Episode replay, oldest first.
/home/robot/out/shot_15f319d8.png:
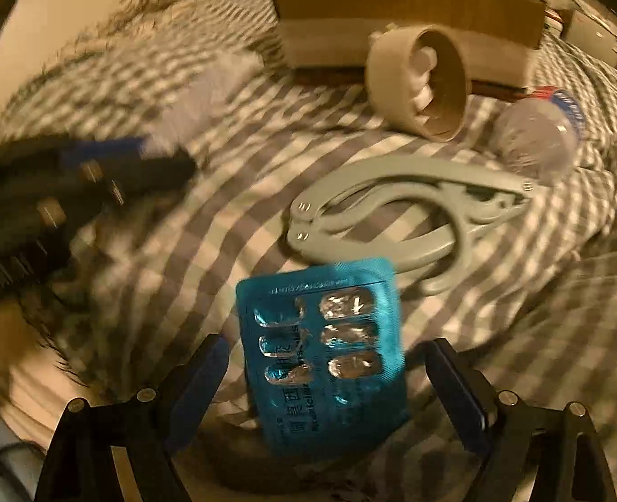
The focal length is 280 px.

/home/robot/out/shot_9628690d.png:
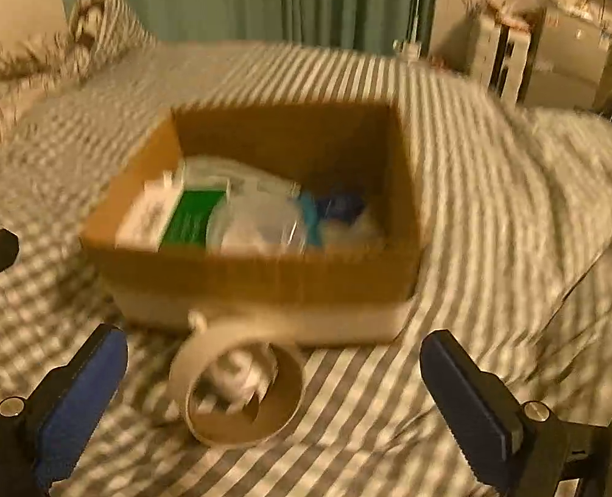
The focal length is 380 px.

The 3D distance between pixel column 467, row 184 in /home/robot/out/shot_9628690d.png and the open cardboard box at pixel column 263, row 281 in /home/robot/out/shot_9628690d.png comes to 12.2 in.
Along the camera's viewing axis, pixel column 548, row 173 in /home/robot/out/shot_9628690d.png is 16.5 in out.
